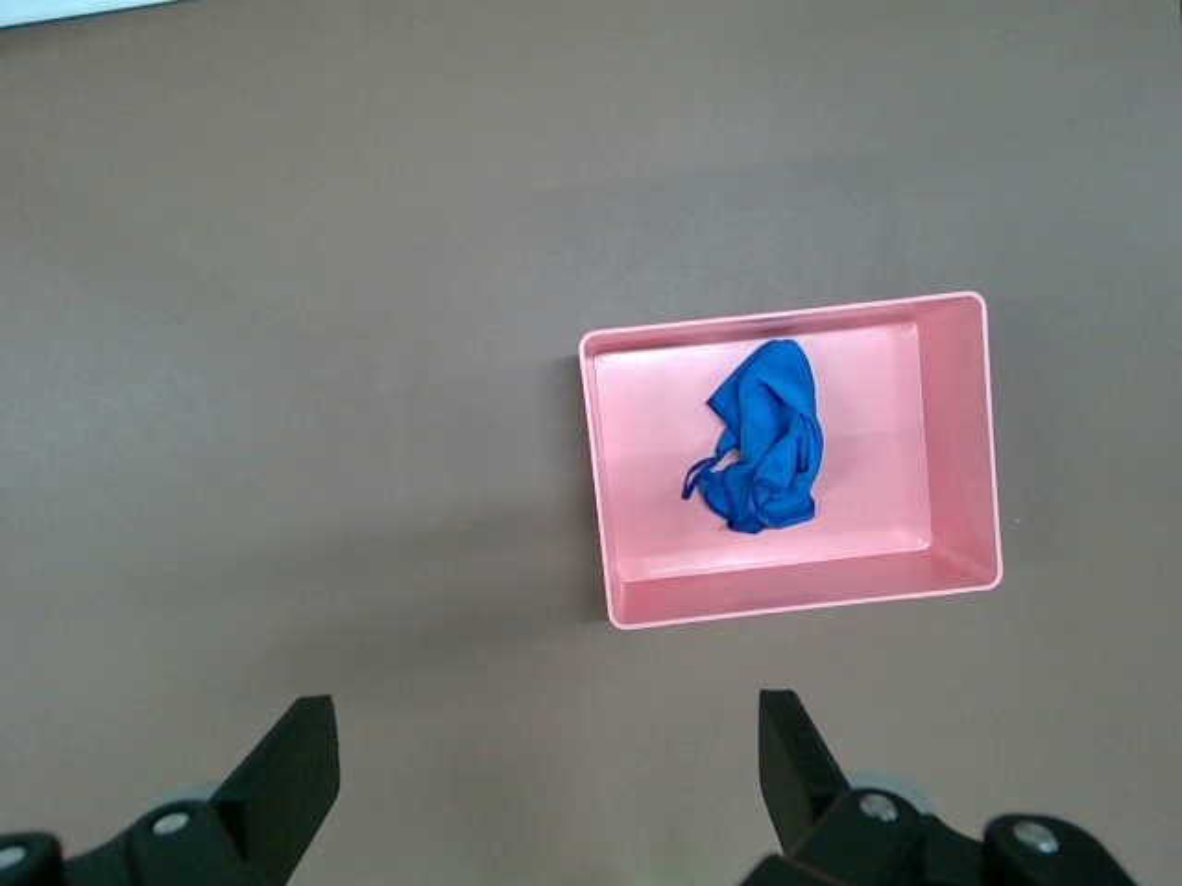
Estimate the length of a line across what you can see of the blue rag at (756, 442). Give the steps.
Actual size ~ 17.2 cm
Opposite edges: (745, 532), (769, 342)
Apparent size = sqrt((769 - 745)**2 + (532 - 342)**2) = 192 px
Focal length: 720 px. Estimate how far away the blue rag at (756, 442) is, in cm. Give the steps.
Distance from the camera = focal length * actual size / apparent size = 720 * 17.2 / 192 = 64.5 cm
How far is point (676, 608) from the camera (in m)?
0.606
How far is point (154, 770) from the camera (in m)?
0.695
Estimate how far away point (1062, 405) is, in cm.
65.6
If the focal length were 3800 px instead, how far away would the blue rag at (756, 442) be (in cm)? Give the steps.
Distance from the camera = focal length * actual size / apparent size = 3800 * 17.2 / 192 = 340.4 cm
